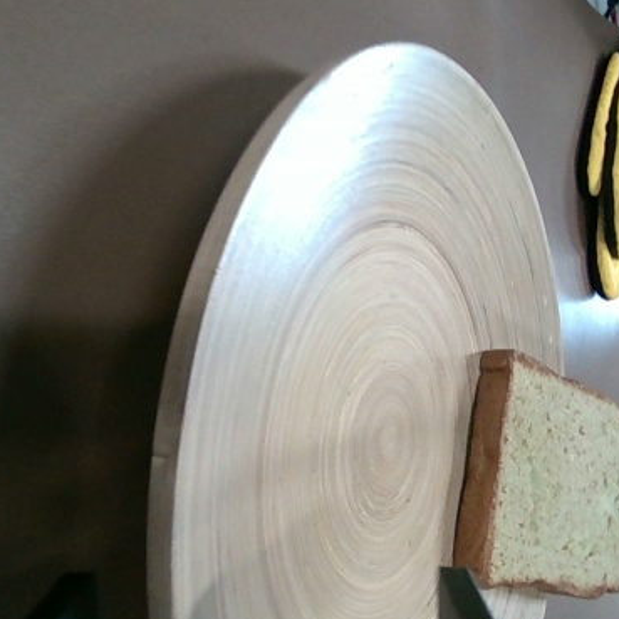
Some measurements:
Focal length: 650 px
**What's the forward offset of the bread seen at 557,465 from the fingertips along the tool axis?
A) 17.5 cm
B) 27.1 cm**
A

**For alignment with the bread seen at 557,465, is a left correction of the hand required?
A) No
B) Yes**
A

